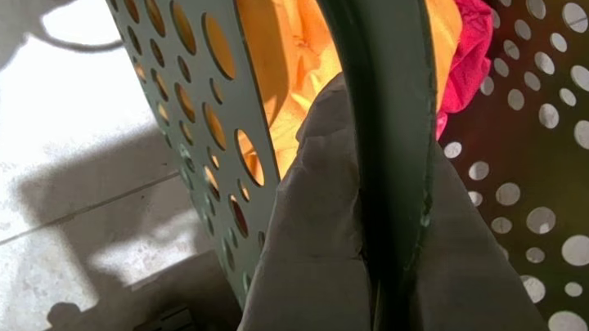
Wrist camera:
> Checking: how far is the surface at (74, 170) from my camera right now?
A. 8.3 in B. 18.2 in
B
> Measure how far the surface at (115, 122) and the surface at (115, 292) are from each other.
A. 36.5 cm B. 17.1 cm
B
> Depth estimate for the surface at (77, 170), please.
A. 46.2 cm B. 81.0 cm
A
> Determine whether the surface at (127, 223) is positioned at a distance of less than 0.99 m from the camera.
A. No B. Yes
B
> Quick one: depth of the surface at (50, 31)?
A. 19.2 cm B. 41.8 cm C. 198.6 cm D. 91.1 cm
B
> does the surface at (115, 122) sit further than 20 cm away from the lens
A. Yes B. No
A
